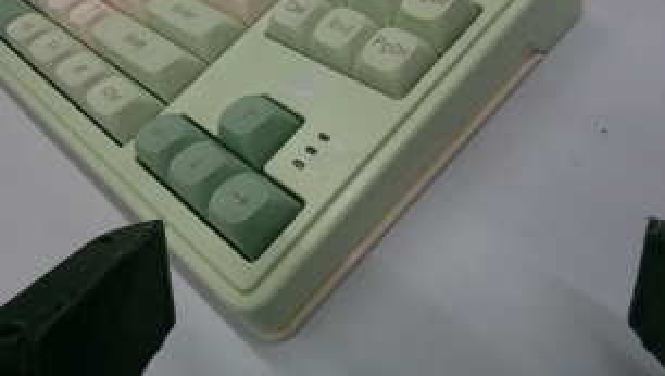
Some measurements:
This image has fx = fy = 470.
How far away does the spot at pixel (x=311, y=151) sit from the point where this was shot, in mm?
125 millimetres
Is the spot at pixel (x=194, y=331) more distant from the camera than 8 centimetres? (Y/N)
Y
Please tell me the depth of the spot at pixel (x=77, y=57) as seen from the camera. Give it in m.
0.168 metres
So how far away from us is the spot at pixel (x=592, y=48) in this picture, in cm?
15.3 centimetres
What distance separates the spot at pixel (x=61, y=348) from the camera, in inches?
2.4 inches
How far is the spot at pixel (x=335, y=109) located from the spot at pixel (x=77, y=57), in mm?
100 millimetres
